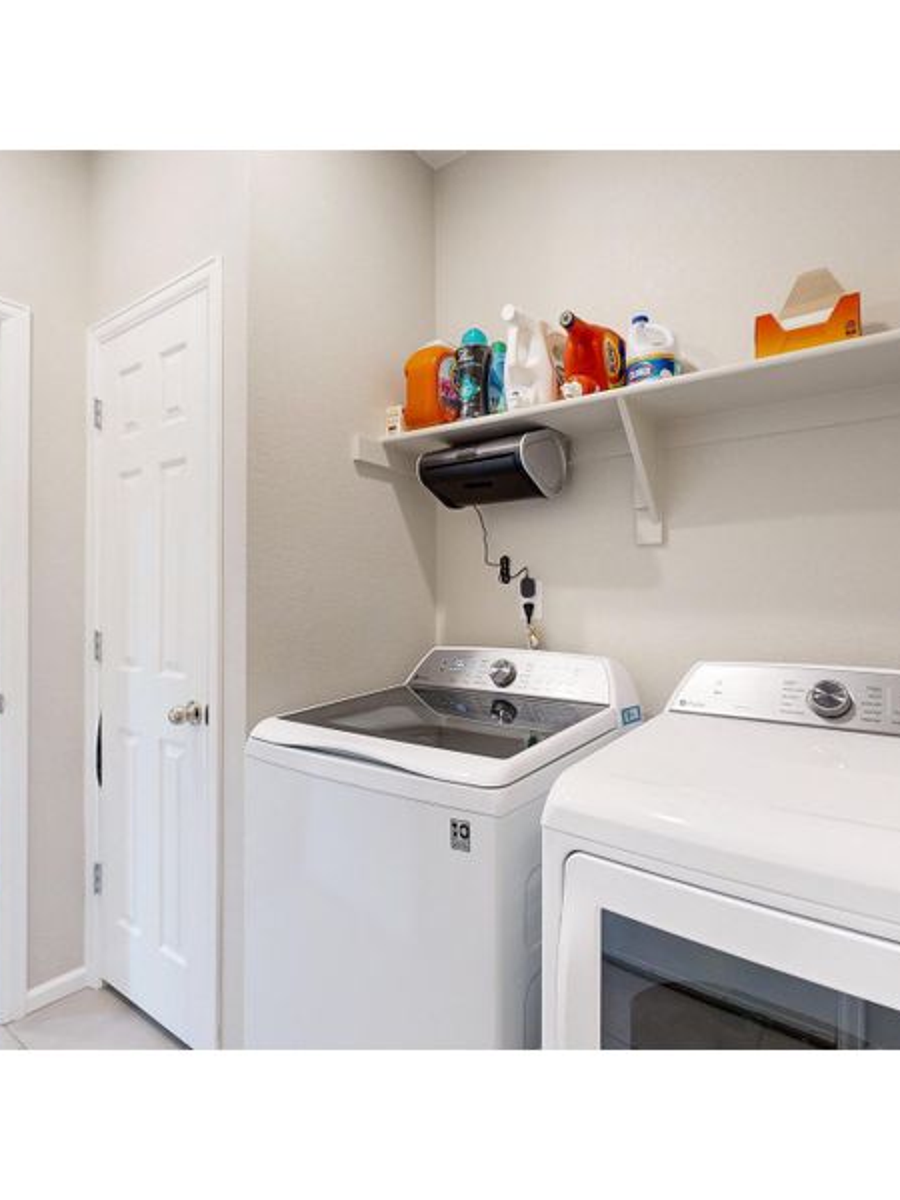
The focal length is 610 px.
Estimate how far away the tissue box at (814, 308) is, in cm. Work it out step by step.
Endpoints: (753, 324), (861, 299)
True size ~ 23.7 cm
Size in pixels = sqrt((861 - 753)**2 + (324 - 299)**2) = 111 px
Depth = focal length * true size / size in pixels = 610 * 23.7 / 111 = 130.2 cm
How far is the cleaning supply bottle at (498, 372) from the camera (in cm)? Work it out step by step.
Endpoints: (498, 340), (496, 413)
True size ~ 20.3 cm
Size in pixels = sqrt((498 - 496)**2 + (413 - 340)**2) = 73 px
Depth = focal length * true size / size in pixels = 610 * 20.3 / 73 = 169.6 cm
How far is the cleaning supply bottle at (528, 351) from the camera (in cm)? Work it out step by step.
Endpoints: (515, 305), (518, 410)
True size ~ 27.3 cm
Size in pixels = sqrt((518 - 515)**2 + (410 - 305)**2) = 105 px
Depth = focal length * true size / size in pixels = 610 * 27.3 / 105 = 158.6 cm
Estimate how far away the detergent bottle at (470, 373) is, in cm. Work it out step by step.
Endpoints: (474, 327), (469, 418)
True size ~ 25.4 cm
Size in pixels = sqrt((474 - 469)**2 + (418 - 327)**2) = 91 px
Depth = focal length * true size / size in pixels = 610 * 25.4 / 91 = 170.3 cm
